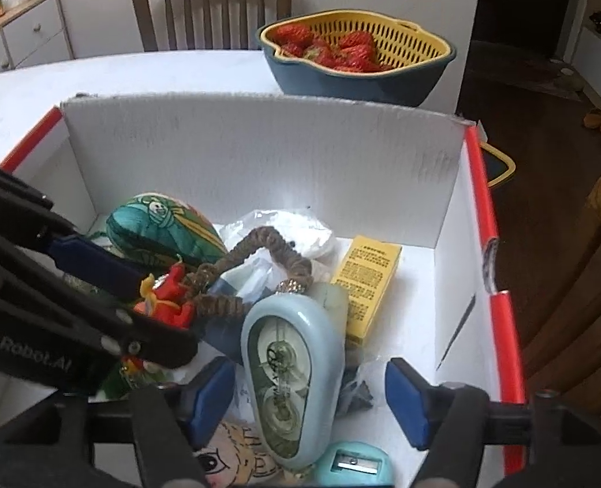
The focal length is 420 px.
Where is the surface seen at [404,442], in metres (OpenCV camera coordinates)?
(0.057, 0.109, 0.215)

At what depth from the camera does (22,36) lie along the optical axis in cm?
96.6

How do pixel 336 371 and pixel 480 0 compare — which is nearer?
pixel 336 371

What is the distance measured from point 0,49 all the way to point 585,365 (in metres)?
1.434

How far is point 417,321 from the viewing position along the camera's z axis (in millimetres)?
268

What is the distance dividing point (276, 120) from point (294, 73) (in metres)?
0.149

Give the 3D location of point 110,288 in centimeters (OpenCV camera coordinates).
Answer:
(-9.5, 2.1, 20.1)

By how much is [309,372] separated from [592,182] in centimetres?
197.7

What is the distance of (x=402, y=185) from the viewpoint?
0.274 m

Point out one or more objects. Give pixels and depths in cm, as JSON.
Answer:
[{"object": "blue sharpener", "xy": [355, 464], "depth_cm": 19.0}, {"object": "box", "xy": [262, 150], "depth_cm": 27.6}, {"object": "correction tape", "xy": [292, 368], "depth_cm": 18.2}]

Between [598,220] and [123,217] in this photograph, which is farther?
[598,220]

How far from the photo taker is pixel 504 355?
0.452 ft

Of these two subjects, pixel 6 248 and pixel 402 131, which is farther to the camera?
pixel 402 131

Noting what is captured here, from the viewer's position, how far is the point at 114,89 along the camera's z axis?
0.508m

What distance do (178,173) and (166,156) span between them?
0.016m

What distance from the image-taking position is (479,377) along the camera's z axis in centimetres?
15.7

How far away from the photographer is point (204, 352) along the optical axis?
0.207 m

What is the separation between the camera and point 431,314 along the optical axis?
0.271m
